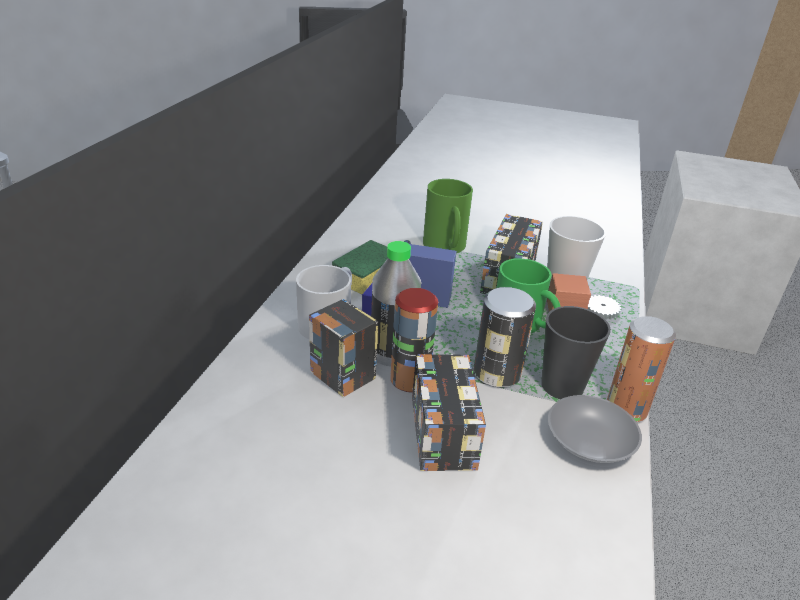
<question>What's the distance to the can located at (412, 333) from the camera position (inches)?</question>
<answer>31.6 in</answer>
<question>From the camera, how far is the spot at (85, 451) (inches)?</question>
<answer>35.6 in</answer>
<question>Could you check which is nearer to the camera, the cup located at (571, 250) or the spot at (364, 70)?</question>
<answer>the cup located at (571, 250)</answer>
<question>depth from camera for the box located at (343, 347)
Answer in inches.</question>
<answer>31.4 in</answer>
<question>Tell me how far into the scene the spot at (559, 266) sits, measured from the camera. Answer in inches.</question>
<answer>41.4 in</answer>
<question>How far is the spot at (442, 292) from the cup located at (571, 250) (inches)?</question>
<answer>8.4 in</answer>
